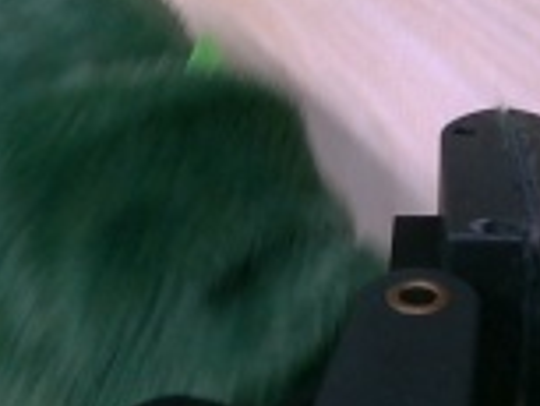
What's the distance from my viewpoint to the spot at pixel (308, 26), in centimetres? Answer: about 19.9 centimeters
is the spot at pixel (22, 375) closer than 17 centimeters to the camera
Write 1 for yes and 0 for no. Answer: 1
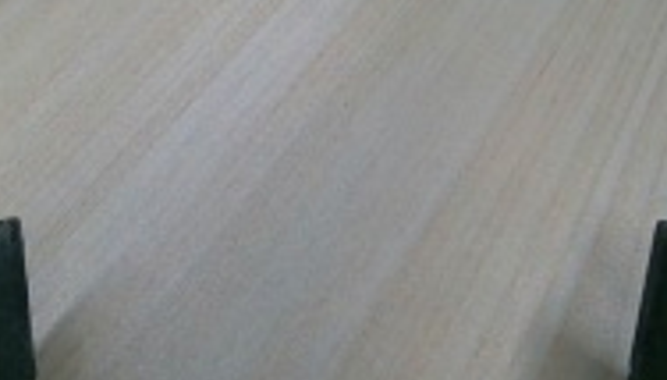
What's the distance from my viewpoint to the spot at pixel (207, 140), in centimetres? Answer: about 12.0 centimeters
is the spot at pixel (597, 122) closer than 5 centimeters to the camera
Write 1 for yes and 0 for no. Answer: 0
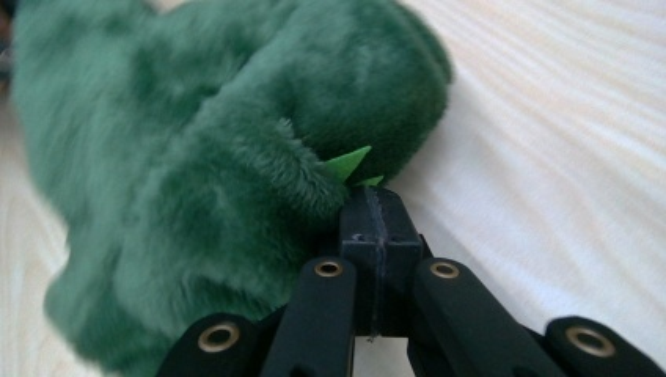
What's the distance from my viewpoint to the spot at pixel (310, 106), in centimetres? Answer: about 9.3 centimeters
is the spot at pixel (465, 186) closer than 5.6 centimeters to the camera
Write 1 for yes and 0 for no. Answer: 0
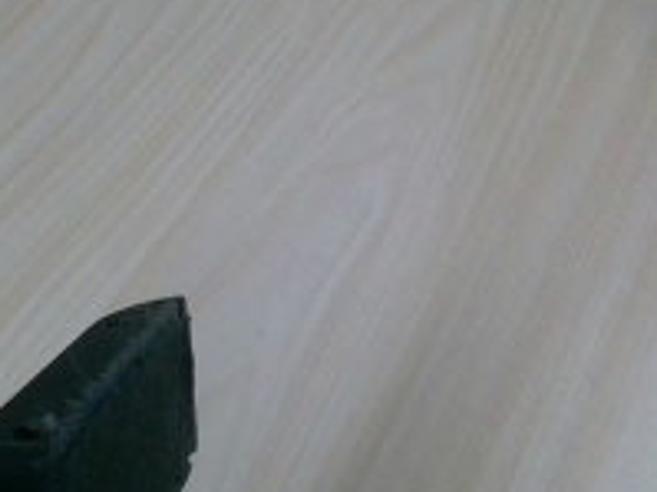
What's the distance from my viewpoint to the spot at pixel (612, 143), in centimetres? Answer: about 27.1 centimeters
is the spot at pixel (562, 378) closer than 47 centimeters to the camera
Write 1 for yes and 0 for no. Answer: 1
